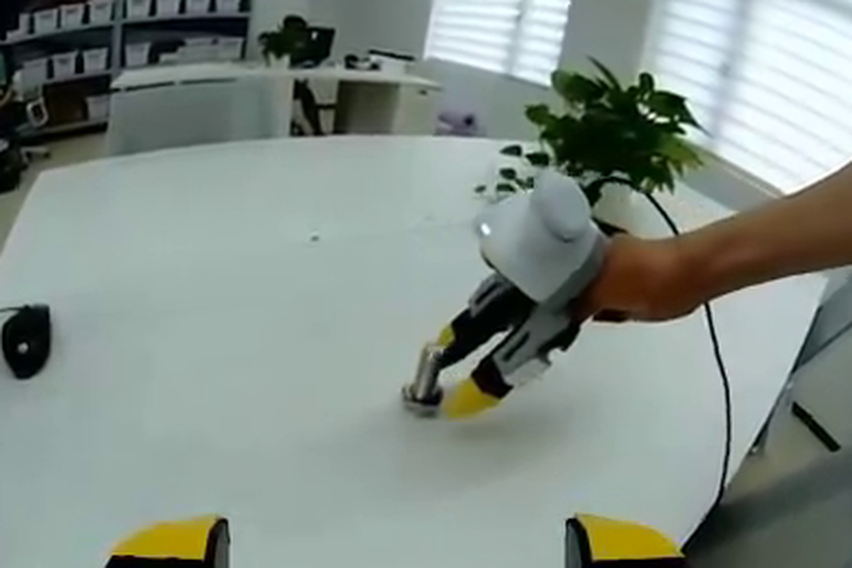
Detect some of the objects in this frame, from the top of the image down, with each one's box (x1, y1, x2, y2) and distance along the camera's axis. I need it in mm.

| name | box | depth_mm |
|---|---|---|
| white storage bin | [82, 47, 110, 73] | 3064 |
| white storage bin | [52, 52, 77, 80] | 2889 |
| white storage bin | [19, 58, 47, 90] | 2748 |
| green potted plant | [475, 60, 701, 209] | 820 |
| white desk | [108, 62, 441, 155] | 915 |
| black computer mouse | [0, 303, 52, 379] | 352 |

